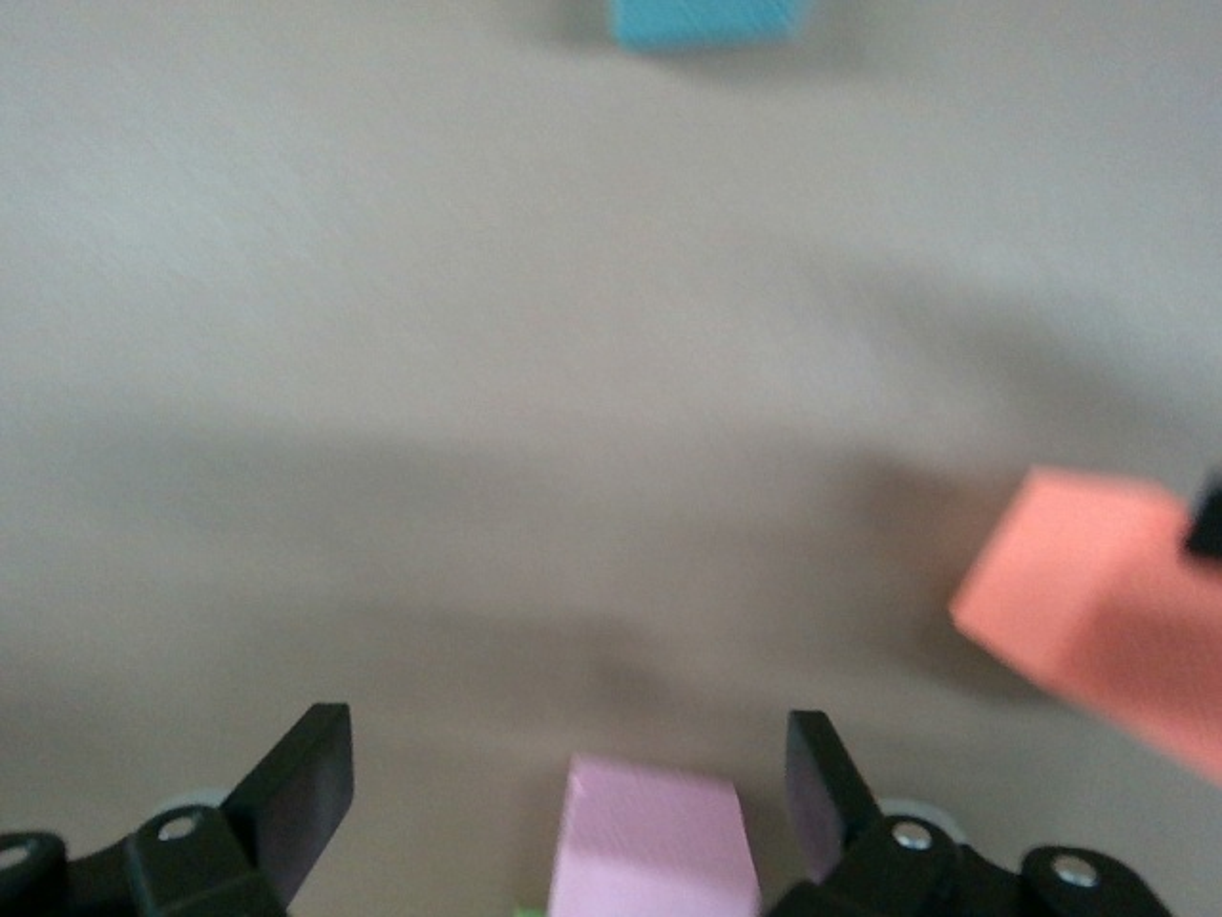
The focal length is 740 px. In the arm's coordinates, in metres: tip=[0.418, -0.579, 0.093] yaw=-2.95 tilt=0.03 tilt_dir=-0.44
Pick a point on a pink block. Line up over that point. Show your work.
Pink block: at (644, 847)
Going straight down, the gripper lands at: (594, 623)
Gap right in the picture: about 0.016 m
Gap up in the picture: about -0.056 m
Picture right, in the arm's axes = (cos(yaw), sin(yaw)) = (cos(-2.95), sin(-2.95)) = (-0.982, -0.190)
Picture up, in the arm's axes = (-sin(yaw), cos(yaw)) = (0.190, -0.982)
Move = gap right * picture right + gap up * picture up = 0.016 * (-0.982, -0.190) + (-0.056) * (0.190, -0.982) = (-0.026, 0.052) m
Target = tip + move = (0.418, -0.579) + (-0.026, 0.052) = (0.392, -0.527) m
Distance to move = sqrt((-0.026)^2 + 0.052^2) = 0.058 m
Lined up before the move (within 0.02 m)? 0.058 >= 0.02, so no
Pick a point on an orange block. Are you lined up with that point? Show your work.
Orange block: at (1096, 623)
Going straight down, the gripper lands at: (594, 623)
Gap right in the picture: about 0.137 m
Gap up in the picture: about 0.015 m
Picture right, in the arm's axes = (cos(yaw), sin(yaw)) = (cos(-2.95), sin(-2.95)) = (-0.982, -0.190)
Picture up, in the arm's axes = (-sin(yaw), cos(yaw)) = (0.190, -0.982)
Move = gap right * picture right + gap up * picture up = 0.137 * (-0.982, -0.190) + 0.015 * (0.190, -0.982) = (-0.132, -0.041) m
Target = tip + move = (0.418, -0.579) + (-0.132, -0.041) = (0.286, -0.620) m
Distance to move = sqrt((-0.132)^2 + (-0.041)^2) = 0.138 m
Lined up (within 0.02 m)? 0.138 >= 0.02, so no
